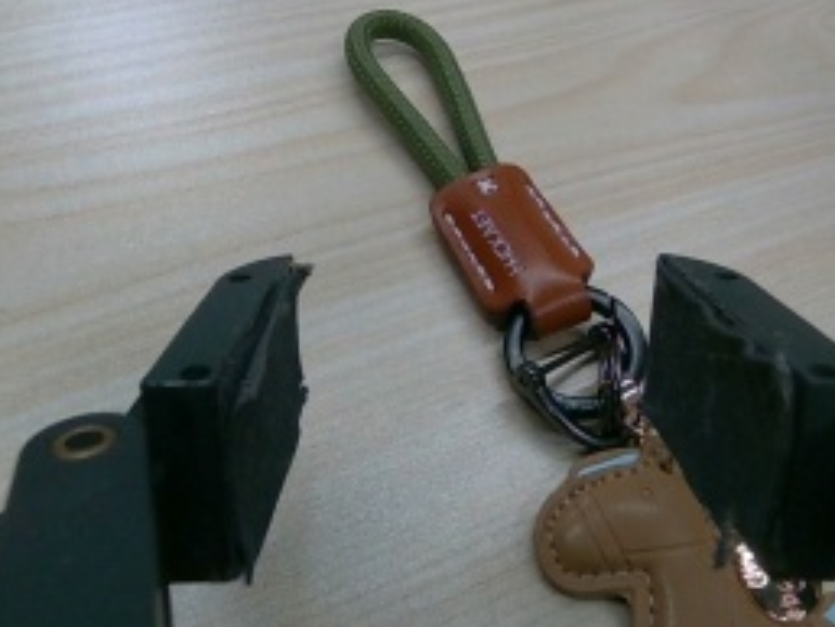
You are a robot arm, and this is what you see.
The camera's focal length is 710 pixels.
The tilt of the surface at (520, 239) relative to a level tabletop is 8 degrees.
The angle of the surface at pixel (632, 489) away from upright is 82 degrees.
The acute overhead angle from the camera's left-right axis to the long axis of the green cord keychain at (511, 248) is 68 degrees.
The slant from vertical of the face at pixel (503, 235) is 76 degrees.
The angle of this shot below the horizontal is 57 degrees.
